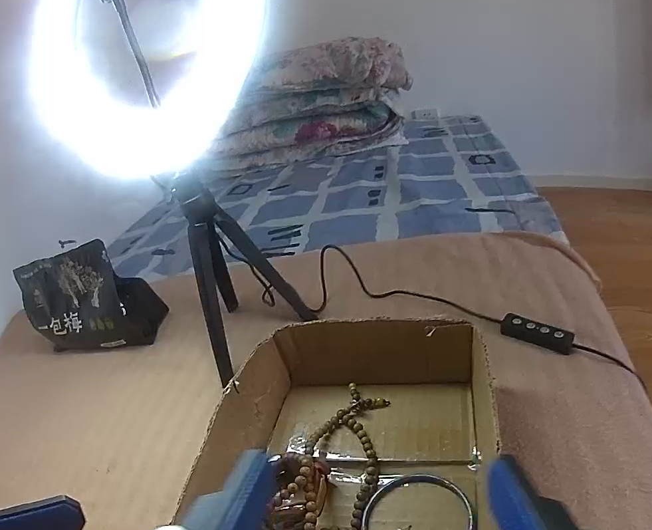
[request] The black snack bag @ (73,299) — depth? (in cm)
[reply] 47.9 cm
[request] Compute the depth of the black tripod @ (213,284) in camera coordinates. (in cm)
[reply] 37.8 cm
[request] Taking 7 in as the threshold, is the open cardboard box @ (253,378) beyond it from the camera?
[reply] yes
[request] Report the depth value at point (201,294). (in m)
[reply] 0.378 m
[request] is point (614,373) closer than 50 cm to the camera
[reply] yes
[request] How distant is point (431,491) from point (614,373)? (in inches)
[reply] 7.8 in
